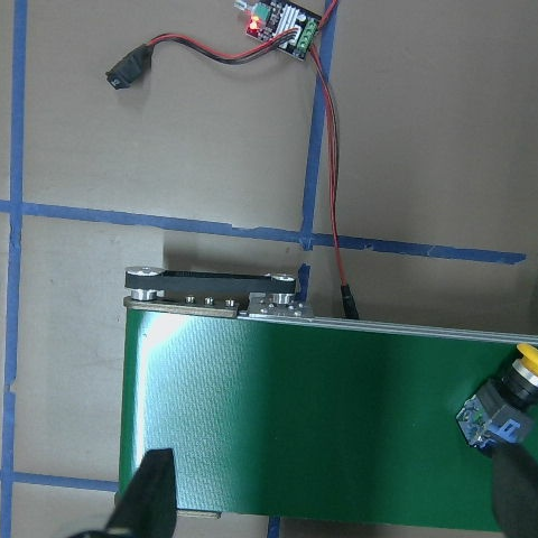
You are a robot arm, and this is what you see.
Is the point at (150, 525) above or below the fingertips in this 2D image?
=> Below
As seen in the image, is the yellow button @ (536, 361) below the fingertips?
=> No
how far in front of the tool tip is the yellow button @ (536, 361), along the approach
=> 8 in
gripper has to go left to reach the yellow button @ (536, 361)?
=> No
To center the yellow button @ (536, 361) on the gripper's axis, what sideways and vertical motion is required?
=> 6 in right and 1 in down
